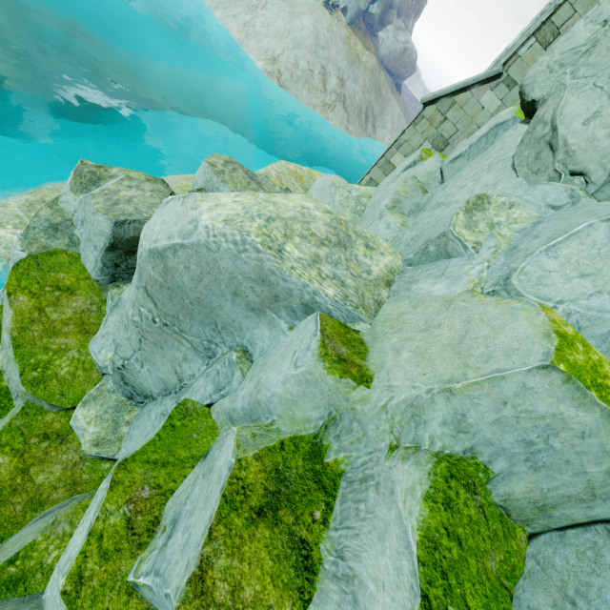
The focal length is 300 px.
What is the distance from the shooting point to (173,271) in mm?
3438

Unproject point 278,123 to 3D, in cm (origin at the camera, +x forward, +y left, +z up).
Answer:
(2905, 250, 1729)

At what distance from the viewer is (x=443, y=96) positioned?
30.7 ft

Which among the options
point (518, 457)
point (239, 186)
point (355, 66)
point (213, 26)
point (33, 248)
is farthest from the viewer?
point (355, 66)

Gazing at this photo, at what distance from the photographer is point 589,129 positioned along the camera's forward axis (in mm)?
3693

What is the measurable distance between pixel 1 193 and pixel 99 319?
7.82 meters

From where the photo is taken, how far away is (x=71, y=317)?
240 inches

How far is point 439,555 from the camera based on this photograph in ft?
5.98

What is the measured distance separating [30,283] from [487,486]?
7.98 m

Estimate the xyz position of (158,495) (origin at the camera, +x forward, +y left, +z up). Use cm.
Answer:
(294, 141, -183)

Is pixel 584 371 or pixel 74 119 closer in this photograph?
pixel 584 371

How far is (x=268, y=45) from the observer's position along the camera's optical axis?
29.2 meters

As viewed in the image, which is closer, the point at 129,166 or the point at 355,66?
the point at 129,166

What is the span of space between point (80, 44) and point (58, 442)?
97.5ft

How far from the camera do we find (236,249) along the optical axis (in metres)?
3.10

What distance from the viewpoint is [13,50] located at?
65.7 feet

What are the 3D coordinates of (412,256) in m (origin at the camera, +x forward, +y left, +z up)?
(3.97, -1.40, 0.63)

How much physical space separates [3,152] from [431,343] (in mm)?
15672

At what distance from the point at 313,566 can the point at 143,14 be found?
38.2 meters

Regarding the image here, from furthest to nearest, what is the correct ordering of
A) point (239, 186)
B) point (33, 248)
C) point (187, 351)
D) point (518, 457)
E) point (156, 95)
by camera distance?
point (156, 95) → point (239, 186) → point (33, 248) → point (187, 351) → point (518, 457)

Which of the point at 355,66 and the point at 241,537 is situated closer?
the point at 241,537

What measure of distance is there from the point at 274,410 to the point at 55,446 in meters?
4.90

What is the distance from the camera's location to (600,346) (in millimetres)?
2447
